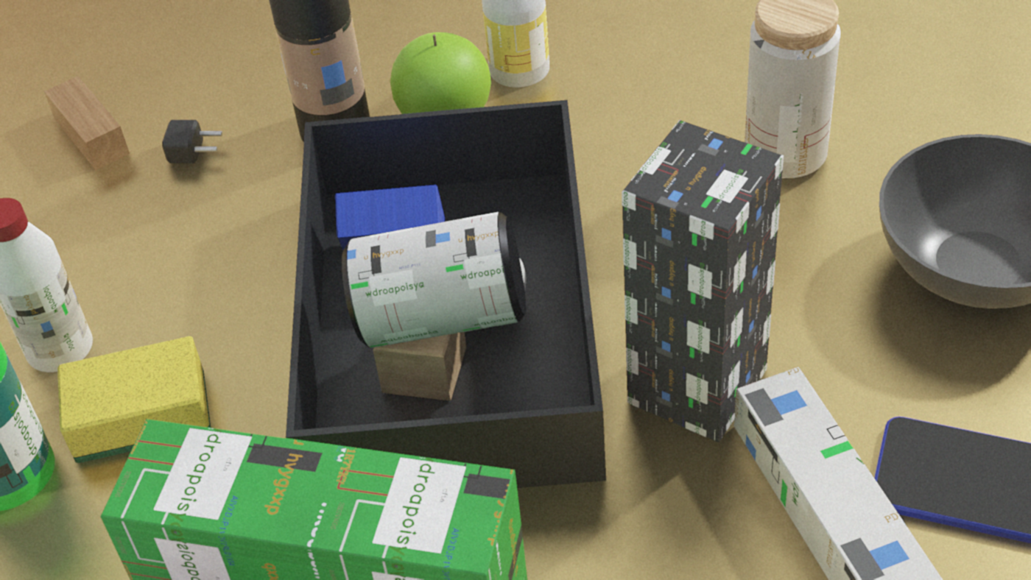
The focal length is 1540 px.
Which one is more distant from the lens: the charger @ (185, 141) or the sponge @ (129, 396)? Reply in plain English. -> Between the charger @ (185, 141) and the sponge @ (129, 396), the more distant from the lens is the charger.
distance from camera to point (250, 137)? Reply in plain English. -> From the viewpoint of this photo, point (250, 137) is 127.8 cm away.
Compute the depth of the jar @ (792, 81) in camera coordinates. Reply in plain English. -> From the viewpoint of this photo, the jar @ (792, 81) is 112.1 cm away.
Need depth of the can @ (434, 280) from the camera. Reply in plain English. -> In this image, the depth of the can @ (434, 280) is roughly 99.0 cm.
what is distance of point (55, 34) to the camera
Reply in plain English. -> The depth of point (55, 34) is 139.2 cm.
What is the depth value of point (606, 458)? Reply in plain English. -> Looking through the camera, point (606, 458) is about 103.1 cm away.
